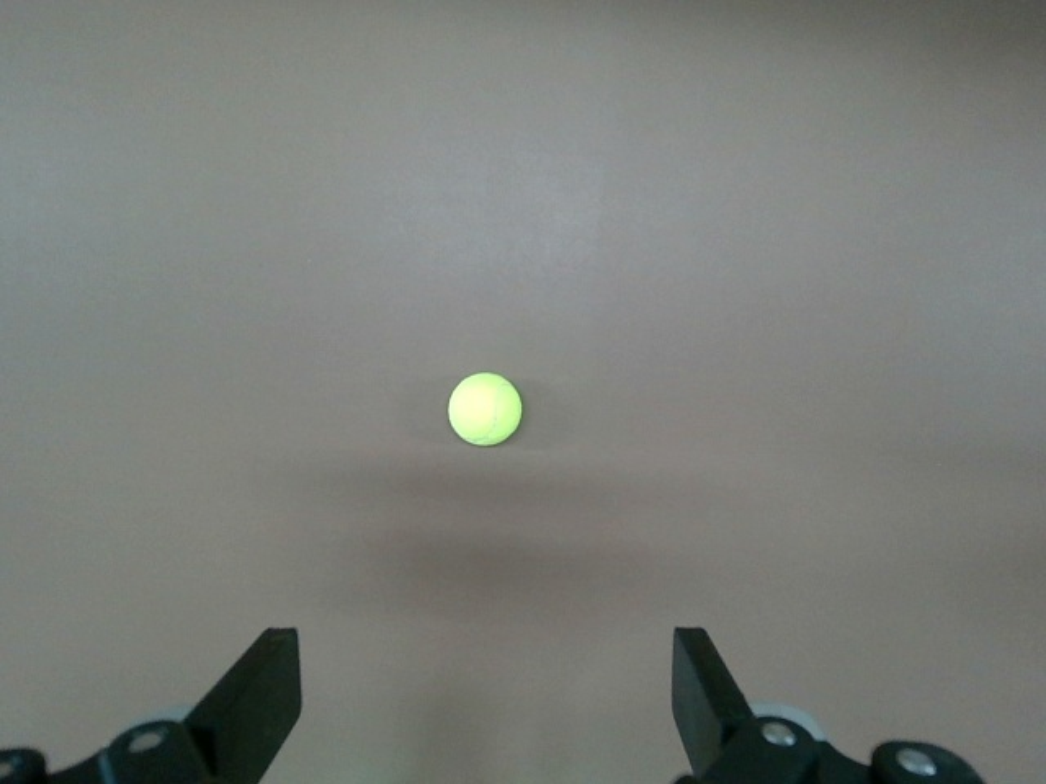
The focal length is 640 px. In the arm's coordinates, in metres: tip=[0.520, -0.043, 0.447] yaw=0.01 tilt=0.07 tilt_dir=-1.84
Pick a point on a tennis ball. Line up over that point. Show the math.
Tennis ball: pixel (484, 409)
Going straight down, the gripper lands at: (526, 392)
Error right in the image: about -0.036 m
Error up in the image: about -0.007 m
Image right, in the arm's axes = (cos(yaw), sin(yaw)) = (cos(0.01), sin(0.01)) = (1.000, 0.010)
Image up, in the arm's axes = (-sin(yaw), cos(yaw)) = (-0.010, 1.000)
Move = error right * image right + error up * image up = -0.036 * (1.000, 0.010) + (-0.007) * (-0.010, 1.000) = (-0.036, -0.007) m
Goal = tip + move = (0.520, -0.043) + (-0.036, -0.007) = (0.484, -0.050) m
Distance to move = sqrt((-0.036)^2 + (-0.007)^2) = 0.037 m
Lined up before the move (within 0.02 m)? 0.037 >= 0.02, so no
